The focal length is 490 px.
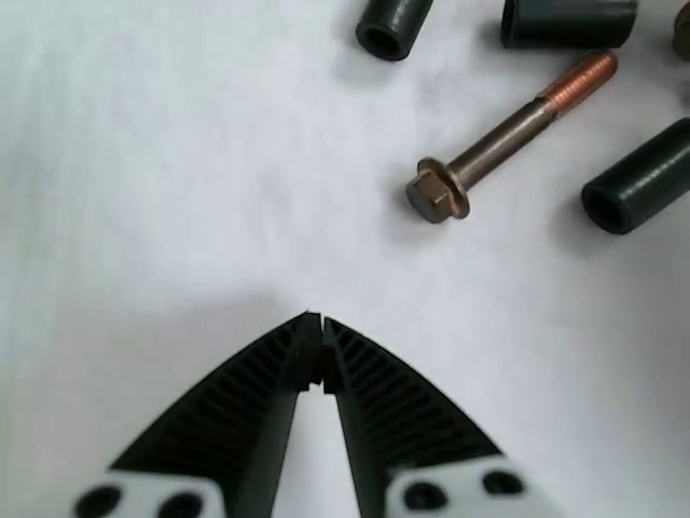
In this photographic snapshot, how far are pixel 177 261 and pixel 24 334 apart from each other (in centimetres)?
5.5

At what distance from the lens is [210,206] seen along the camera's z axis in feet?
0.556

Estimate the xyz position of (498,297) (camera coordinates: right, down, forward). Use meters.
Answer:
(0.050, 0.013, 0.162)

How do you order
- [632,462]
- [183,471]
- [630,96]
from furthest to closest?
[630,96], [632,462], [183,471]

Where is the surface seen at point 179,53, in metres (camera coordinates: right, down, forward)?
(-0.062, -0.076, 0.180)

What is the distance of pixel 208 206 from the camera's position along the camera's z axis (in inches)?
6.68

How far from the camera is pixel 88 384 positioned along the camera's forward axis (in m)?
0.159

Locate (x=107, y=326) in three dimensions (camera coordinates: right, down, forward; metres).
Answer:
(-0.080, 0.022, 0.162)

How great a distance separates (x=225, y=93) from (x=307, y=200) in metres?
0.050

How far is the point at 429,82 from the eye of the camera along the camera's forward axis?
0.176 m

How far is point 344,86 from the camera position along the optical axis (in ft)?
0.581

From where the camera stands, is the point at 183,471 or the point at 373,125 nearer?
the point at 183,471

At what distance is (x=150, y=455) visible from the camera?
0.084 metres

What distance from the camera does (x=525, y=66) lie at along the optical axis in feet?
0.577

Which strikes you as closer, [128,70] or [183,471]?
[183,471]

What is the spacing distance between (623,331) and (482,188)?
6.5cm

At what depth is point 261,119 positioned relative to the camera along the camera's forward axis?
175 mm

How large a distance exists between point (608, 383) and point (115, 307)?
162 mm

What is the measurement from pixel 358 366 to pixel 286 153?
9.0 centimetres

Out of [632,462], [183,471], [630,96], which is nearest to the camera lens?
[183,471]

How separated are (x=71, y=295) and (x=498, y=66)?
169 millimetres

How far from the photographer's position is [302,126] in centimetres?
17.5
